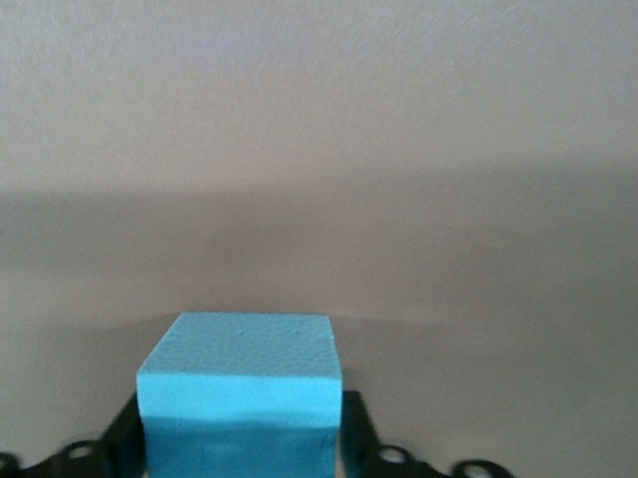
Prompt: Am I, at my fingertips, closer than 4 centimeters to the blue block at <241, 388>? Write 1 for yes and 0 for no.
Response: 0

